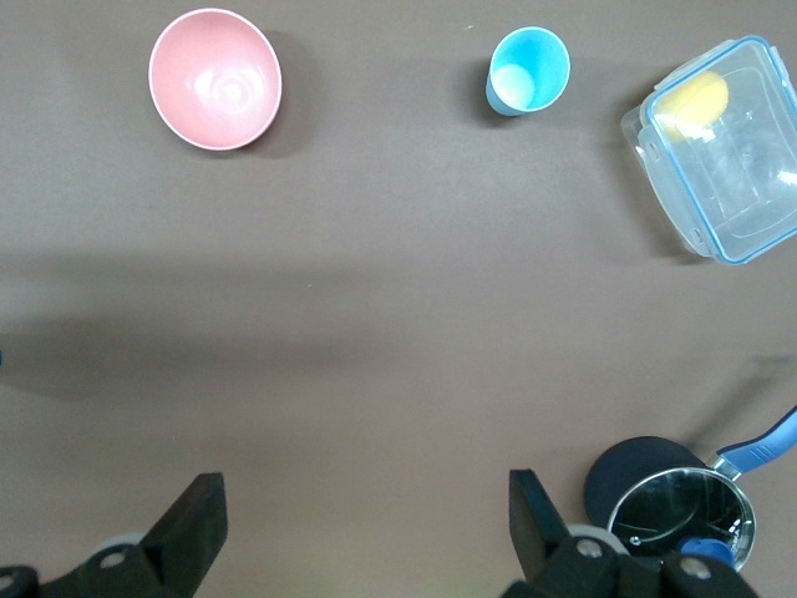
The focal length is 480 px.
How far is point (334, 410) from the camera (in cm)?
60.7
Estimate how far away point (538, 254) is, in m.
0.570
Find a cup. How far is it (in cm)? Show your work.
Position in the image: (529, 65)
Edges: (528, 28), (528, 111)
Span in pixels = 111 - 28 = 83 px
Physical span: about 8.8 cm
Distance from the camera = focal length * physical span / span in pixels = 480 * 8.8 / 83 = 50.9 cm
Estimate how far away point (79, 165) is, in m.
0.546
